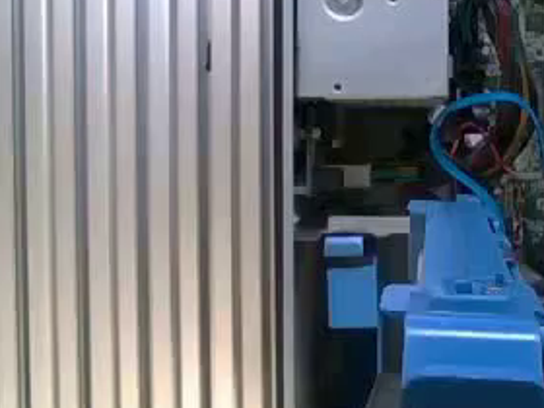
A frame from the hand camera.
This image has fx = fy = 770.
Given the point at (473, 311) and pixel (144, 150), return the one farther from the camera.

Pixel (144, 150)

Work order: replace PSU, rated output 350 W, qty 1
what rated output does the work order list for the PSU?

350 W

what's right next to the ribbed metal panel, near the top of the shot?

A light grey metal box sits just to the right of the ribbed panel.

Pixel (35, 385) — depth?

~52.2 centimetres

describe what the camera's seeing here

The inside of some electronic equipment, with a ribbed silver metal panel on the left and a grey metal box, blue plastic parts and wiring on the right.

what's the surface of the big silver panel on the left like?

It has straight vertical ridges with darker grooves between them.

